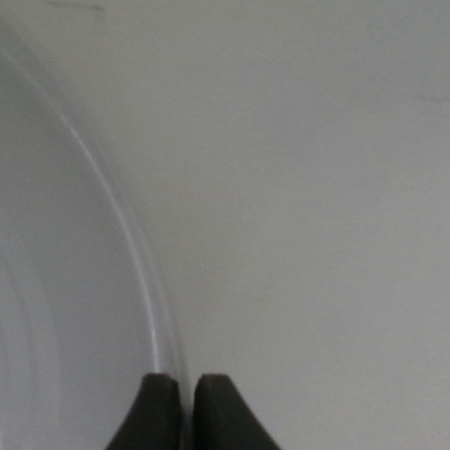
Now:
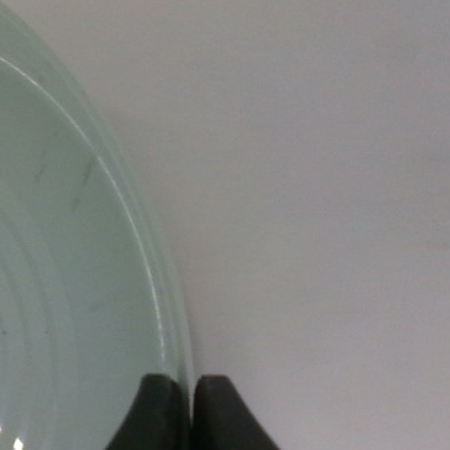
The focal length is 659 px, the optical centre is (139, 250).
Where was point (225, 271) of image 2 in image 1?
[207, 75]
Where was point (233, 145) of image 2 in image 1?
out of view
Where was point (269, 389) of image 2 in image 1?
[306, 229]
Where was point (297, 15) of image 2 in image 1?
out of view
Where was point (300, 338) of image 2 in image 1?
[335, 143]
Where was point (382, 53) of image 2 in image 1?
out of view
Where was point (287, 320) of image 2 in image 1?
[311, 123]
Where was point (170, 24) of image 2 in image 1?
out of view
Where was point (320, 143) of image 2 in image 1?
out of view
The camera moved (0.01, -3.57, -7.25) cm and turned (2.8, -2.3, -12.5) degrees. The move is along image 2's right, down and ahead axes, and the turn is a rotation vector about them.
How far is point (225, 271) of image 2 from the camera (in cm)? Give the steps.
In image 1: (207, 75)
Lens distortion: small
Without the rotation = (207, 75) rotated by (-2.8, 2.3, 12.5) degrees = (265, 129)
Parallax in y = 129 - 271 = -142 px
Pixels from centre = 129 - 250 = -121 px
Depth = (focal length · move down - pixels from centre · move ahead) / parallax = (659 · (-3.57) - (-121) · (-7.25)) / (-142) = (-2352.63 - 877.25) / (-142) = -3229.88 / (-142) = 22.7 cm
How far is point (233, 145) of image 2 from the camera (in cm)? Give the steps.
In image 1: out of view, so can't triangulate
Estimated depth ≈ 22.8 cm
